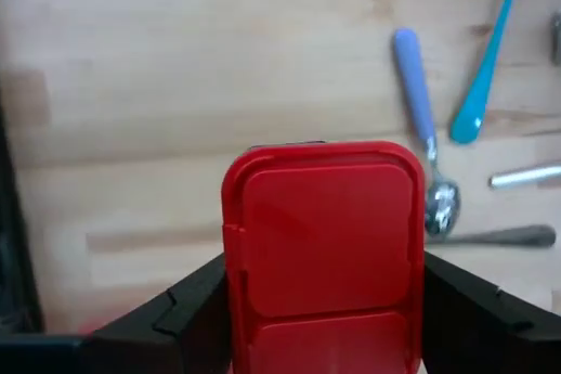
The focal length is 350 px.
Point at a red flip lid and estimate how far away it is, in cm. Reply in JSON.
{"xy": [324, 260], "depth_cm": 7.9}
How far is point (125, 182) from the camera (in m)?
0.27
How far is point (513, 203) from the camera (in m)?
0.29
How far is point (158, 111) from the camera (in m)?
0.27
